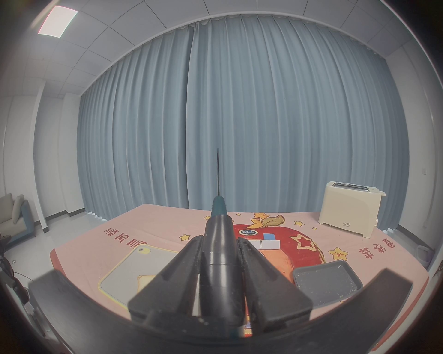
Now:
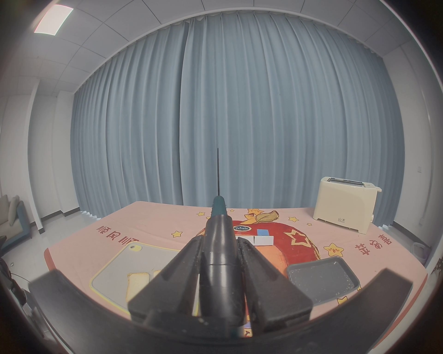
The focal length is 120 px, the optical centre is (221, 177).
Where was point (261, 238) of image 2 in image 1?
[268, 242]
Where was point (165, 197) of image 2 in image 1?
[171, 200]
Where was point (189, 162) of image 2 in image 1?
[195, 166]
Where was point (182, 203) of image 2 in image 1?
[187, 206]
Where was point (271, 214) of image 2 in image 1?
[277, 218]
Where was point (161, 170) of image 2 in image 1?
[167, 173]
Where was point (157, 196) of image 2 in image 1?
[163, 198]
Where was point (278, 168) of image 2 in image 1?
[283, 172]
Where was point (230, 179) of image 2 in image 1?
[235, 183]
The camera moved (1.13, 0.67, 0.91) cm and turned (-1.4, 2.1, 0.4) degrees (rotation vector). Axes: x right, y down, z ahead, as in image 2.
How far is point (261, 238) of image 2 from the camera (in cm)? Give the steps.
Same point in image 1: (268, 242)
Lens distortion: too large to triangulate
Estimated depth ≈ 30.6 cm
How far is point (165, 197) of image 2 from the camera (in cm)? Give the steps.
Same point in image 1: (171, 200)
Lens distortion: small
Without the rotation = (171, 200) rotated by (1.4, -2.1, -0.4) degrees = (166, 198)
Parallax in x = 166 − 165 = 1 px, too small to triangulate
Estimated depth ≈ 117.9 cm
